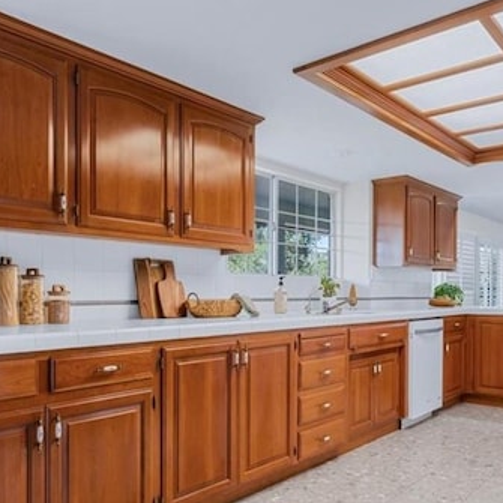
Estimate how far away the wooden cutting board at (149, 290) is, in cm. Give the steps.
Edges: (151, 257), (156, 318)
Real span ≈ 32.7 cm
Span in the image = √((156 − 151)² + (318 − 257)²) = 61 px
Focal length ≈ 530 px
Distance = focal length × real span ÷ span in the image = 530 × 32.7 ÷ 61 = 284.1 cm
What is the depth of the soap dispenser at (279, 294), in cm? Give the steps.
Edges: (280, 275), (280, 314)
Real span ≈ 26.7 cm
Span in the image = 314 − 275 = 39 px
Distance = focal length × real span ÷ span in the image = 530 × 26.7 ÷ 39 = 362.8 cm
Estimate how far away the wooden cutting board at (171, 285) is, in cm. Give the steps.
Edges: (166, 260), (175, 318)
Real span ≈ 32.7 cm
Span in the image = √((175 − 166)² + (318 − 260)²) = 59 px
Distance = focal length × real span ÷ span in the image = 530 × 32.7 ÷ 59 = 293.7 cm
